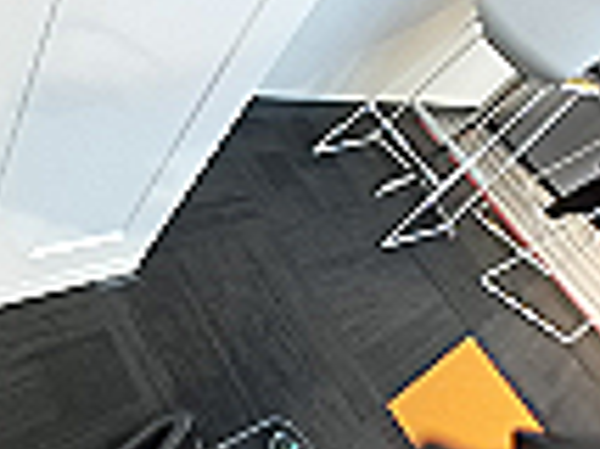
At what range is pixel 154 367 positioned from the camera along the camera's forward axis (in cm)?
109.5

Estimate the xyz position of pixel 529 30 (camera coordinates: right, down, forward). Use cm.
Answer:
(68.0, -57.7, 156.1)

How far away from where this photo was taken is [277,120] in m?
2.079

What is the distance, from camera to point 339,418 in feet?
4.299

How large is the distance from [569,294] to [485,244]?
0.601 metres

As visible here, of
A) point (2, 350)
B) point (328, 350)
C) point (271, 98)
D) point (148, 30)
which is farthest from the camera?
point (271, 98)

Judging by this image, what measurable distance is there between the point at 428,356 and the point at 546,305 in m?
1.066

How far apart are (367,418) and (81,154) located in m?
1.018

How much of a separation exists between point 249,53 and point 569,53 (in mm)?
1141

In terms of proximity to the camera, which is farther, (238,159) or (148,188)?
(238,159)

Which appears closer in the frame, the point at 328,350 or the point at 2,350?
the point at 2,350

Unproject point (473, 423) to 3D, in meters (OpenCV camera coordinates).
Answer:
(0.525, 0.607, 1.576)

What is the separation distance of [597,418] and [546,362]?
25.6 cm

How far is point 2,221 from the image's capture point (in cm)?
76.2

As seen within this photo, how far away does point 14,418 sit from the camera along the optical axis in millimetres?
861

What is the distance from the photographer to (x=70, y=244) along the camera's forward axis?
929mm

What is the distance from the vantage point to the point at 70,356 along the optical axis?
0.995 m

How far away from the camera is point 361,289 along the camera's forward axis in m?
1.707

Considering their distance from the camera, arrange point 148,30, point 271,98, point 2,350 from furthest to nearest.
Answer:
1. point 271,98
2. point 2,350
3. point 148,30

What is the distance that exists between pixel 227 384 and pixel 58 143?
715mm

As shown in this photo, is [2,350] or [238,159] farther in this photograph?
[238,159]

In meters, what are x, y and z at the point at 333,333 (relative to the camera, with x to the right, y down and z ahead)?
(0.096, 0.322, 1.494)

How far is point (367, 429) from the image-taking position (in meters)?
1.336
